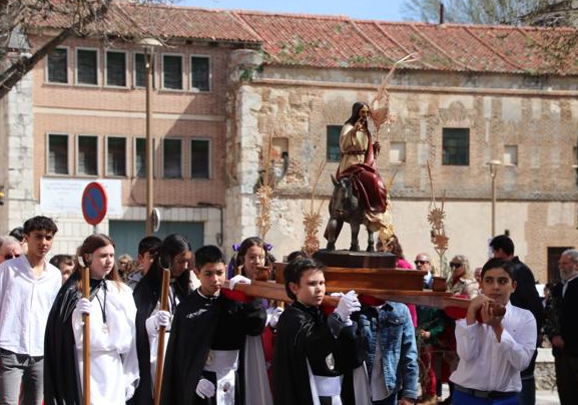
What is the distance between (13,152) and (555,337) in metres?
25.6

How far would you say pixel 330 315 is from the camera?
7979 millimetres

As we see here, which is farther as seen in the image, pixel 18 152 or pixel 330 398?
pixel 18 152

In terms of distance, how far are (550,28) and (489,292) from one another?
406 inches

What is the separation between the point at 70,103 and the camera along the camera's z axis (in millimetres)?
37147

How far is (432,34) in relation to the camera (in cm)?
4125

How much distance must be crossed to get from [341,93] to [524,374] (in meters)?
27.5

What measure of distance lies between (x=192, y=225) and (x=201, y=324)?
3001 cm

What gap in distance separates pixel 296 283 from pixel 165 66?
100ft

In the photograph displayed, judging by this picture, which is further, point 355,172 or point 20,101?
point 20,101

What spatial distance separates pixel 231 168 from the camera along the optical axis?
38552mm

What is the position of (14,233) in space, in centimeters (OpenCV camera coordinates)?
(-299, 33, 1342)

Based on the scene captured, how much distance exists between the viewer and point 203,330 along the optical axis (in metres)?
8.92

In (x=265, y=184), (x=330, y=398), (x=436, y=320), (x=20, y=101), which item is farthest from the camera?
(x=20, y=101)

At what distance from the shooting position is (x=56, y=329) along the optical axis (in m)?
9.29

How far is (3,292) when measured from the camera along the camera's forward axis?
10.7m

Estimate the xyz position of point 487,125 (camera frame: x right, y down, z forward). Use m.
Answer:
(6.45, -2.49, 40.13)

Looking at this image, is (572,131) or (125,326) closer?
(125,326)

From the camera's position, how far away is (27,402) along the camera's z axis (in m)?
10.7

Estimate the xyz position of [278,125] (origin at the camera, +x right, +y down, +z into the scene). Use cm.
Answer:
(-31, -237, 3819)

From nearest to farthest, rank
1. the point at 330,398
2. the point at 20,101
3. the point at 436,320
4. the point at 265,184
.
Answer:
the point at 330,398
the point at 265,184
the point at 436,320
the point at 20,101

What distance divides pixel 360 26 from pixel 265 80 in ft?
15.7

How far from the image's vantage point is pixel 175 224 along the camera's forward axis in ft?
127
